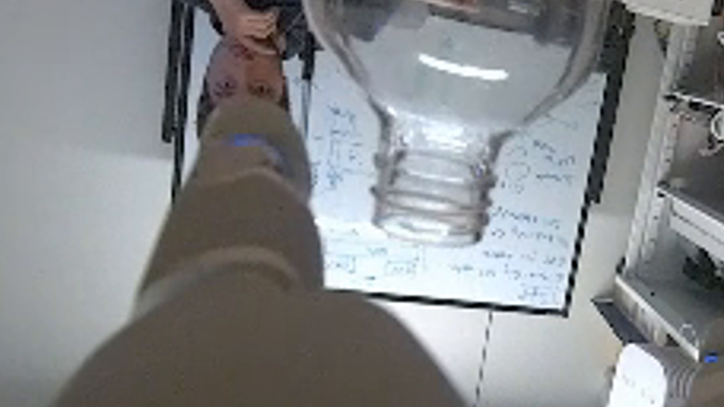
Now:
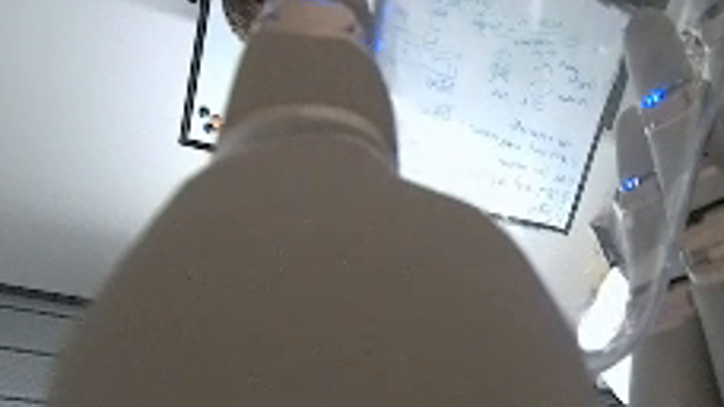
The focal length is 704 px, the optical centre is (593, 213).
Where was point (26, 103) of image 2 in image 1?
[10, 267]
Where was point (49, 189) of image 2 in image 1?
[38, 349]
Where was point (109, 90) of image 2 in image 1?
[91, 241]
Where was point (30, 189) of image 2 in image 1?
[18, 352]
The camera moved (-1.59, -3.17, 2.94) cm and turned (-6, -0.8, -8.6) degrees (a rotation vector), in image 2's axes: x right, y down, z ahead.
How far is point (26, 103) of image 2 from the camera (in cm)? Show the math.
In image 1: (10, 267)
Lens distortion: small, but non-square pixels can throw off triangulation
Estimated depth ≈ 202.2 cm
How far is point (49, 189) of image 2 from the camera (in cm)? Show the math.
In image 1: (38, 349)
Lens distortion: small, but non-square pixels can throw off triangulation
Estimated depth ≈ 211.2 cm
